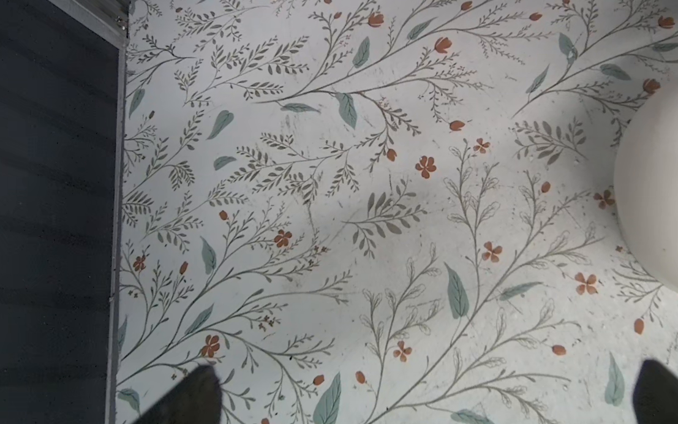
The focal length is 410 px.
1. Camera distance of pixel x=516, y=327?
a. 51 cm b. 26 cm
b.
2. what is distance of pixel x=487, y=399 to the camera
a. 245 cm b. 26 cm c. 56 cm d. 117 cm
b.
3. How far does the camera sit from pixel x=546, y=70?
a. 29 cm b. 18 cm
a.
